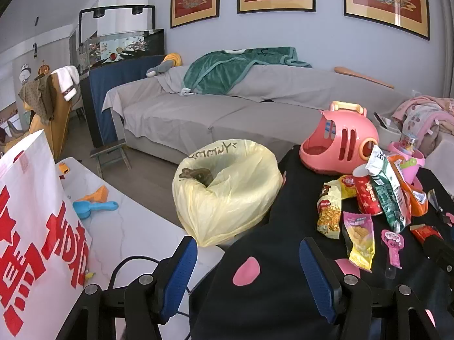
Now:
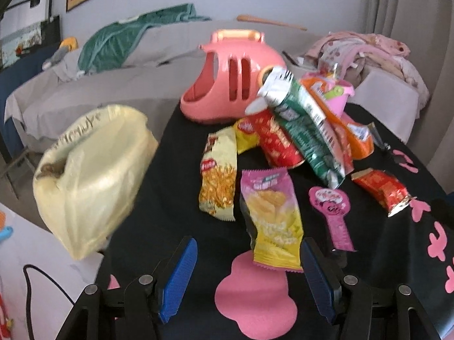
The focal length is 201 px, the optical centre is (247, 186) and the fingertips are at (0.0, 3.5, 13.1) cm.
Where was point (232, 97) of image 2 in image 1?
[340, 157]
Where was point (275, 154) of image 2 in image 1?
[365, 204]
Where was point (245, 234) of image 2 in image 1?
[344, 247]
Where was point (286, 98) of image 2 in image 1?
[379, 173]
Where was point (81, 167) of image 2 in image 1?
[235, 183]
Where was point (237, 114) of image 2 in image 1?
[342, 170]
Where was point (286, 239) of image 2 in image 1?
[365, 253]
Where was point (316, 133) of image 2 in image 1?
[392, 195]
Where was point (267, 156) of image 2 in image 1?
[359, 204]
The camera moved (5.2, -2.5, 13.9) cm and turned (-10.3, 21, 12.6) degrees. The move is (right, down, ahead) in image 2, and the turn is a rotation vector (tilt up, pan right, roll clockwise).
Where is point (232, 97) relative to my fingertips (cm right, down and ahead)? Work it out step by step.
Same point in image 1: (340, 157)
Lens distortion: too large to triangulate
Depth by eye ~ 31.2 cm
Right of the camera ~ -2.5 cm
Down from the camera ~ -14.9 cm
From the fingertips = (right, down, depth) - fingertips = (-2.5, -14.9, 31.2) - (0.0, 3.5, 13.1) = (-2.5, -18.4, 18.1) cm
Between the fingers? no
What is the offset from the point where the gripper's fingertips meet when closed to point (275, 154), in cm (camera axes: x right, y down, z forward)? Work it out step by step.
Same point in image 1: (365, 204)
Lens distortion: too large to triangulate
Depth by eye ~ 24.6 cm
Right of the camera = (x - centre x) * depth / focal length = (275 - 247) * 24.6 / 201 = 3.4 cm
Down from the camera = (y - centre y) * depth / focal length = (154 - 186) * 24.6 / 201 = -3.9 cm
From the fingertips = (right, down, depth) - fingertips = (3.4, -3.9, 24.6) - (0.0, 3.5, 13.1) = (3.4, -7.4, 11.5) cm
Between the fingers? no
